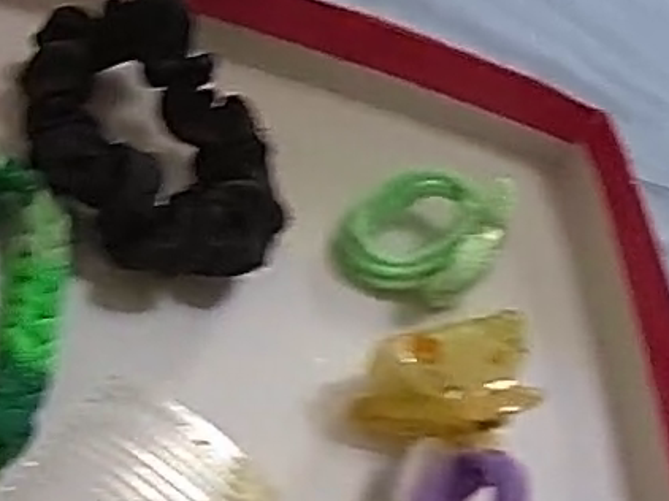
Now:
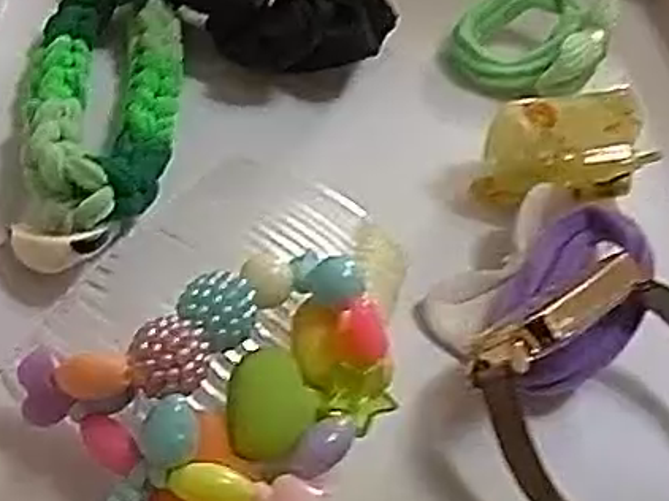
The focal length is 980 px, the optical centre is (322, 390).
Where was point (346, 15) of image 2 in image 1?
[236, 222]
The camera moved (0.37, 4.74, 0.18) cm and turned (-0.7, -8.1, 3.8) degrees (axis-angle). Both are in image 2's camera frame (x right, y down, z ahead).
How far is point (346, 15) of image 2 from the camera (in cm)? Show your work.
In image 1: (236, 222)
Lens distortion: too large to triangulate
Depth ≈ 22.2 cm
